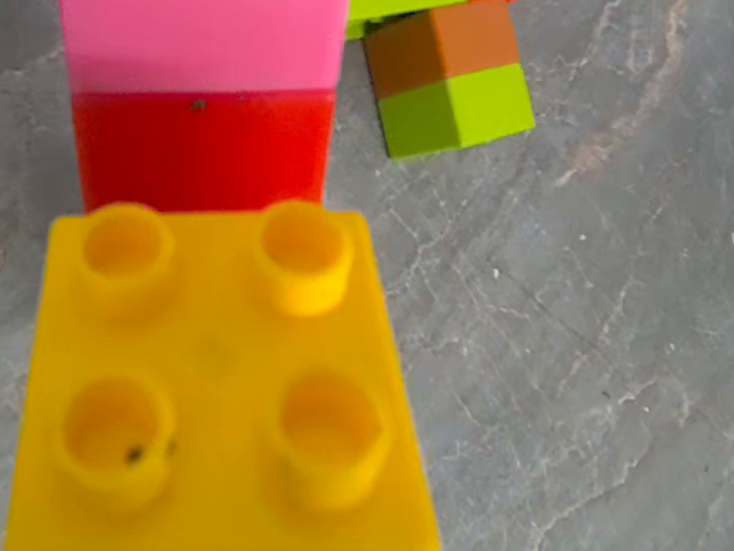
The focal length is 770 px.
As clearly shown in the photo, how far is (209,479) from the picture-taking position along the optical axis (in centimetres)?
6.4

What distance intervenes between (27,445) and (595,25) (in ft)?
0.984

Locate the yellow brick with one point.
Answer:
[218, 427]

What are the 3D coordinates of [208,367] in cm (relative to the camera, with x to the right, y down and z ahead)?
(-1.4, 0.7, 6.9)

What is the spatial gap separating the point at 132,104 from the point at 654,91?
29.6cm

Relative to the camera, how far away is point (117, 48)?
3.16 inches

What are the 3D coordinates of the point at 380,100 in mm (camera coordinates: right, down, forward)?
(3, -52, 245)

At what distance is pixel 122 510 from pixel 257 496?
1.1 centimetres

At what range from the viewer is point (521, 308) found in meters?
0.288

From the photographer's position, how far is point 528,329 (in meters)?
0.290

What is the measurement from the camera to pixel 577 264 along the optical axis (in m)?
0.307

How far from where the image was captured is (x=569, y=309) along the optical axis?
11.95 inches

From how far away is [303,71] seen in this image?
3.36 inches

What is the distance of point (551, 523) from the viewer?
29.6 centimetres

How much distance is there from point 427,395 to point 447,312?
0.026 m
